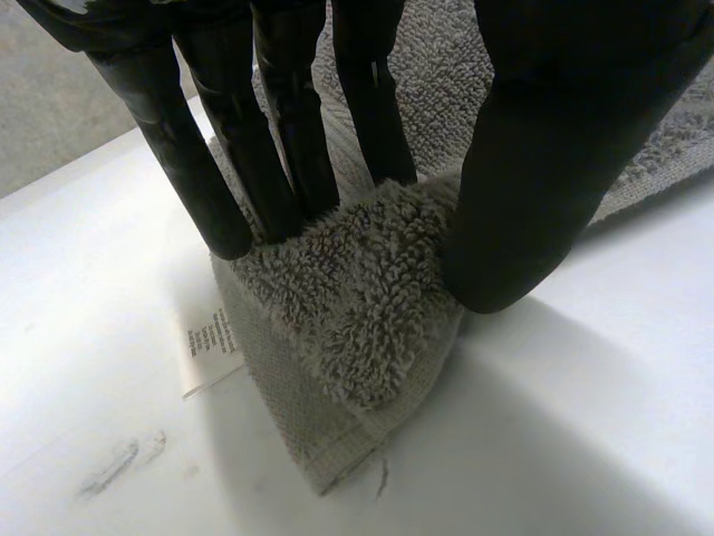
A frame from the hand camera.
### what is distance of the spot at pixel column 476, row 510 to the camera
Measure in mm. Return JSON.
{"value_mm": 172}

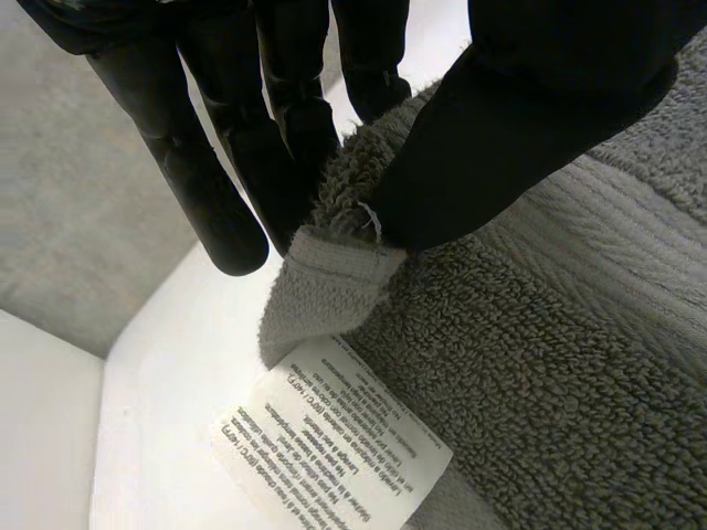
### what is distance of the spot at pixel column 39, row 352 to the camera
Measure in mm. Return JSON.
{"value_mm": 503}

